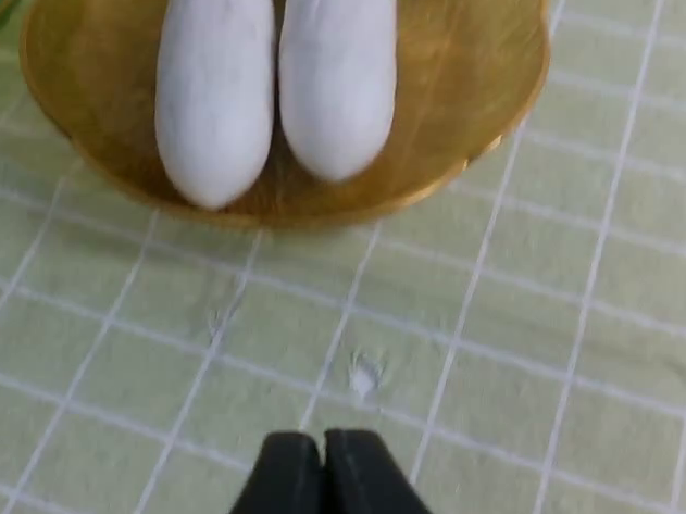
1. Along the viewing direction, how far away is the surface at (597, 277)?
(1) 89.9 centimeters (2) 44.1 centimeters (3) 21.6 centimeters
2
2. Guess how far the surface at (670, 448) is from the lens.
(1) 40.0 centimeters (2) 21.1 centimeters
1
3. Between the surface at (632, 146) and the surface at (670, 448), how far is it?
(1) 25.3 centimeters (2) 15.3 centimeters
2
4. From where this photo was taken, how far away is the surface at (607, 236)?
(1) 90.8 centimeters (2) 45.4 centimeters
2
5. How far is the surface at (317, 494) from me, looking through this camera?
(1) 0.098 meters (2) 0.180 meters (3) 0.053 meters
1
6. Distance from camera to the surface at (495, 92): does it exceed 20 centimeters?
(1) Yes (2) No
1
